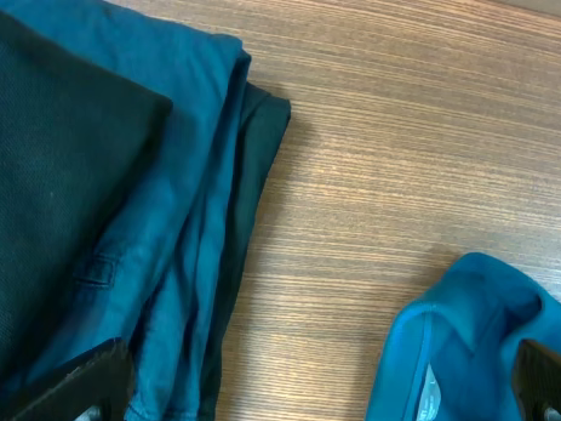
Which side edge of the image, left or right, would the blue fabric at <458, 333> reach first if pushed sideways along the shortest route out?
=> Right
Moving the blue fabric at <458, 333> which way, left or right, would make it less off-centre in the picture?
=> Left
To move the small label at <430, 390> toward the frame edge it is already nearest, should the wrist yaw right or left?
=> Left
